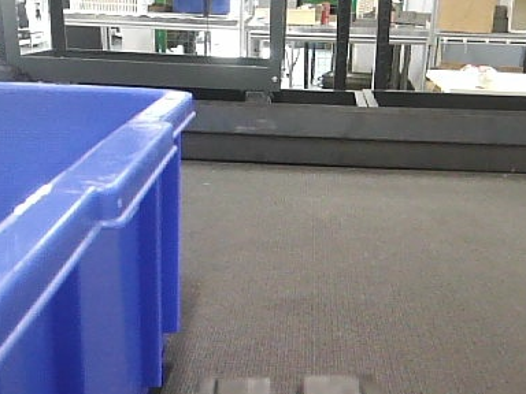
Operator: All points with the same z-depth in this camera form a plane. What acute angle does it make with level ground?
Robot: Approximately 73°
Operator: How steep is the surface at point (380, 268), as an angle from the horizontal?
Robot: Approximately 0°
